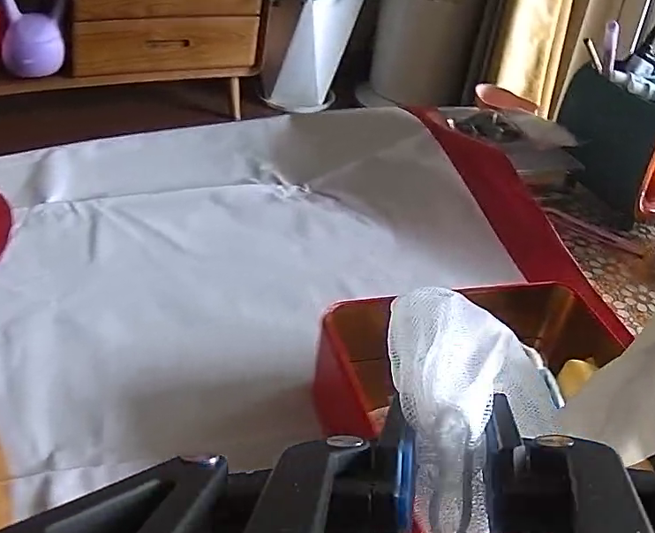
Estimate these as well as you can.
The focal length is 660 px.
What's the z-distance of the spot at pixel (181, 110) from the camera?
69 in

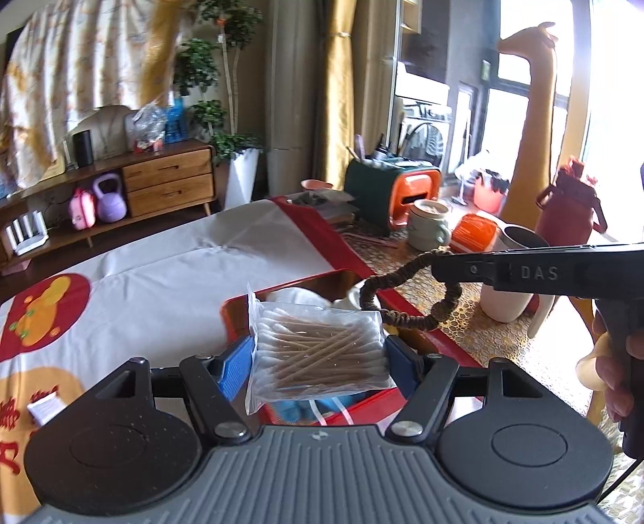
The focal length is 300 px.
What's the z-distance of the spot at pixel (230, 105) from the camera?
62 in

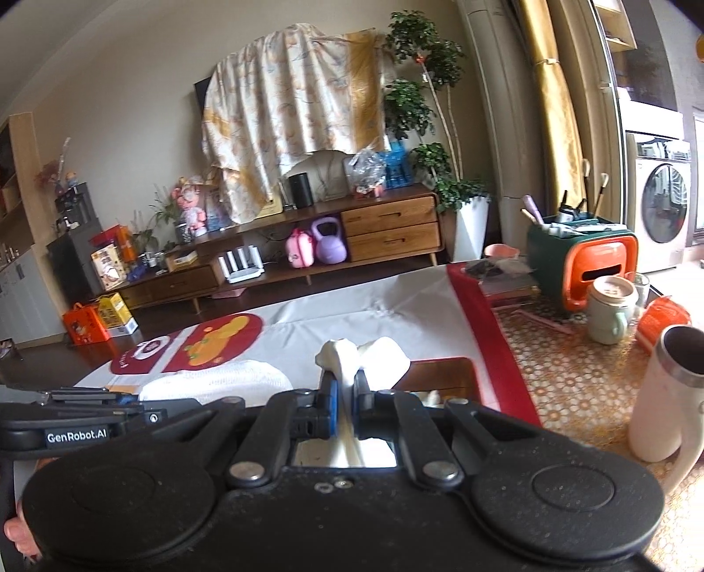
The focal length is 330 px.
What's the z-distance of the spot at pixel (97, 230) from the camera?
82 in

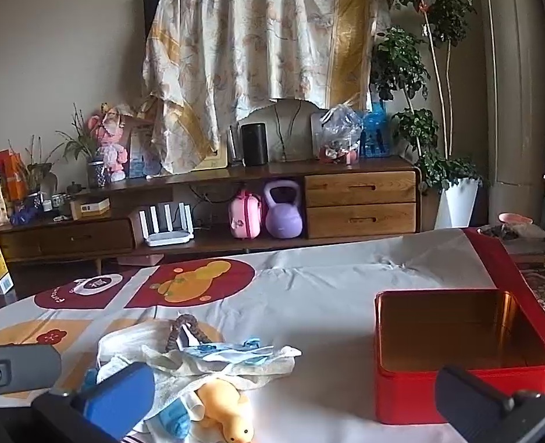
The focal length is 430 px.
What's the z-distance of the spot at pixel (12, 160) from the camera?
90 in

